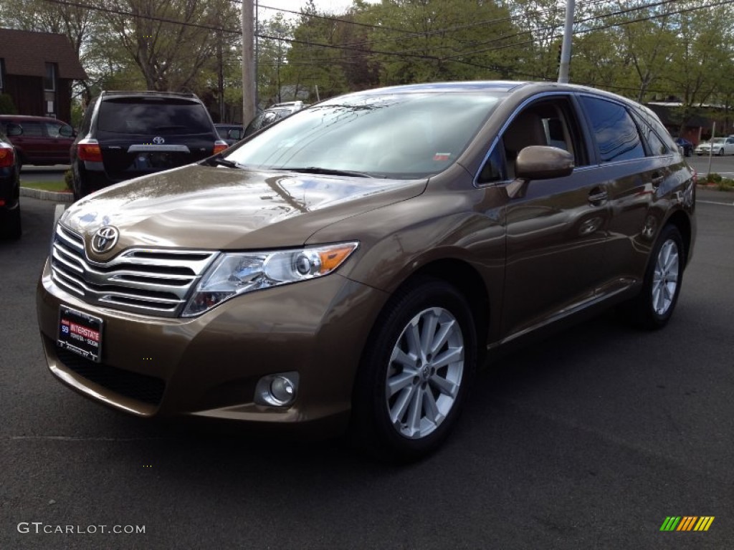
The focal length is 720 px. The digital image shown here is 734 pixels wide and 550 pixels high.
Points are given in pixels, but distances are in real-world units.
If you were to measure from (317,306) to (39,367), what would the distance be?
7.41 feet

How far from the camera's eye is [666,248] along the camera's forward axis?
5266 mm

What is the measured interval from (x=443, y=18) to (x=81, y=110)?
95.1 feet

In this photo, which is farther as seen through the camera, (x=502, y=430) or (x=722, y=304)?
(x=722, y=304)

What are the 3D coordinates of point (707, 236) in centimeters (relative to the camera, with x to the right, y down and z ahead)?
(494, -56, 1046)

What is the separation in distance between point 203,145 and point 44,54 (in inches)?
1386

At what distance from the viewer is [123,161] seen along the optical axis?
7824 millimetres

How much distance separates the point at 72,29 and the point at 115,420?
5029 cm

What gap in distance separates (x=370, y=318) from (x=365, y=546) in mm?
806

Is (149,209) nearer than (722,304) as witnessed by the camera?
Yes

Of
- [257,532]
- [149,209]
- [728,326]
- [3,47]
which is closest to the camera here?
[257,532]

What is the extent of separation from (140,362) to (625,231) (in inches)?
124

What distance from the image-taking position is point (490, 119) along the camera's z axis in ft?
12.1

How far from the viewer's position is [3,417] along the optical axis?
11.2 ft

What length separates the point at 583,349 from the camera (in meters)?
4.83

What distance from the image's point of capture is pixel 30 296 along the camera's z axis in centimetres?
564

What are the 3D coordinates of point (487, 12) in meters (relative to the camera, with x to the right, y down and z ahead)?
(8.07, -17.56, 48.28)

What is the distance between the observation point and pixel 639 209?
466 centimetres

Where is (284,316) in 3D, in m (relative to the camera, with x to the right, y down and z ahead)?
(-0.29, 0.15, 2.57)

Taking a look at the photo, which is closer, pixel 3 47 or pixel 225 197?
pixel 225 197

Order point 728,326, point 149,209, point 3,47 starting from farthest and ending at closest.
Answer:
point 3,47
point 728,326
point 149,209

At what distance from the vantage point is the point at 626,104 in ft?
16.5

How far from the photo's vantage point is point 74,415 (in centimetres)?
346
